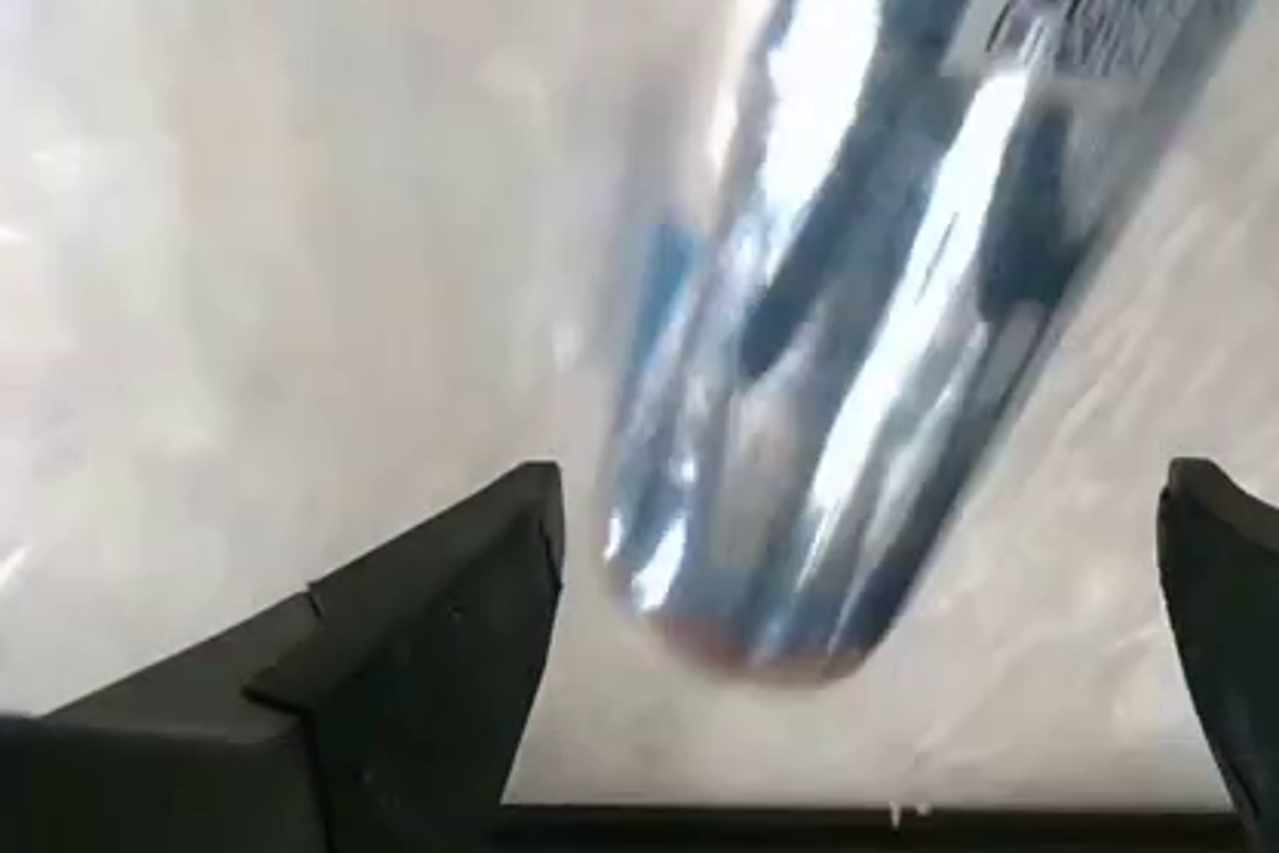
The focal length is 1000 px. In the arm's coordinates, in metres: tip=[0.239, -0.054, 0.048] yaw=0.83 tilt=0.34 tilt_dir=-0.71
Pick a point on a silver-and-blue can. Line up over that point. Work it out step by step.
Silver-and-blue can: at (894, 243)
Spot straight below the gripper: (834, 214)
Offset right in the image: about 0.010 m
Offset up in the image: about -0.005 m
Image right, in the arm's axes = (cos(yaw), sin(yaw)) = (cos(0.83), sin(0.83)) = (0.675, 0.738)
Image up, in the arm's axes = (-sin(yaw), cos(yaw)) = (-0.738, 0.675)
Move = offset right * image right + offset up * image up = 0.010 * (0.675, 0.738) + (-0.005) * (-0.738, 0.675) = (0.010, 0.004) m
Goal = tip + move = (0.239, -0.054) + (0.010, 0.004) = (0.249, -0.050) m
Distance to move = sqrt(0.010^2 + 0.004^2) = 0.011 m
Lined up before the move (within 0.02 m)? 0.011 < 0.02, so yes
